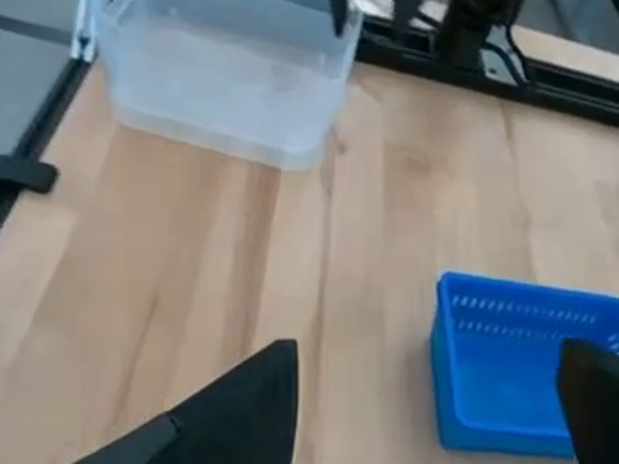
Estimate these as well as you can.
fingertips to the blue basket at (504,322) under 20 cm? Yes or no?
No

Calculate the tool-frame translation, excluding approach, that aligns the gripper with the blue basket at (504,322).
8.7 cm to the right, 13.9 cm down

